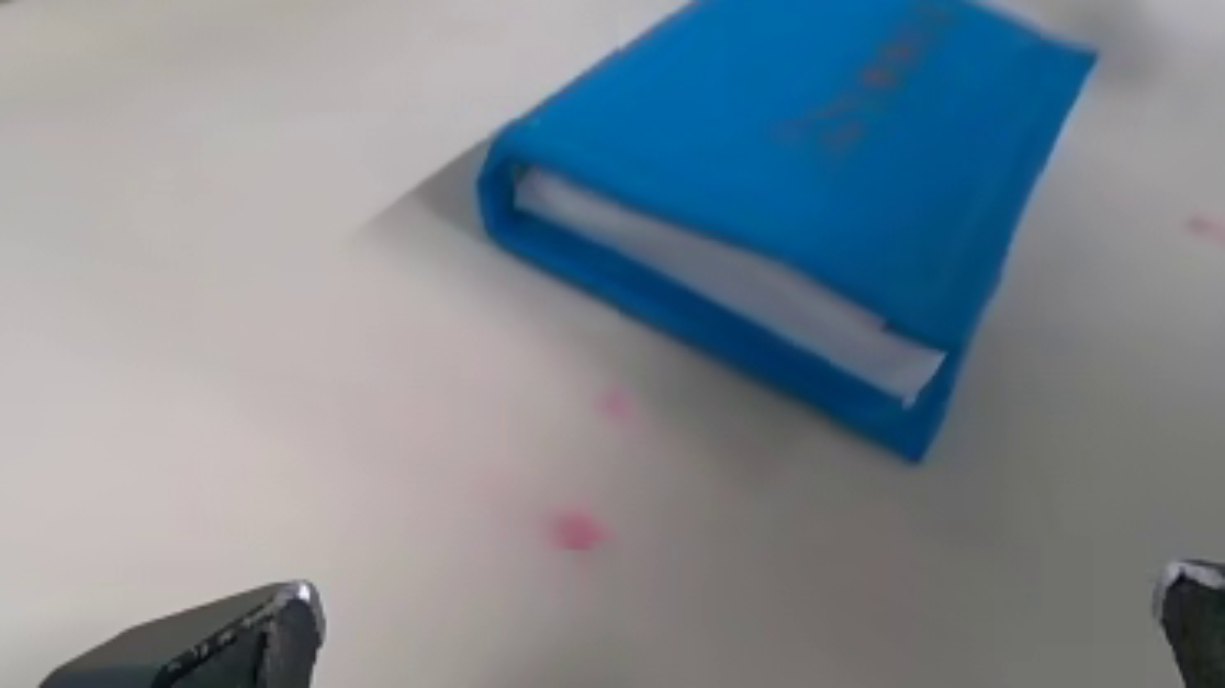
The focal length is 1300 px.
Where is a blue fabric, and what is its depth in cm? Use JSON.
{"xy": [834, 116], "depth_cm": 24.6}
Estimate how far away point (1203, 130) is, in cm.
37.2
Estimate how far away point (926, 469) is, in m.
0.21
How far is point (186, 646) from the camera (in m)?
0.08
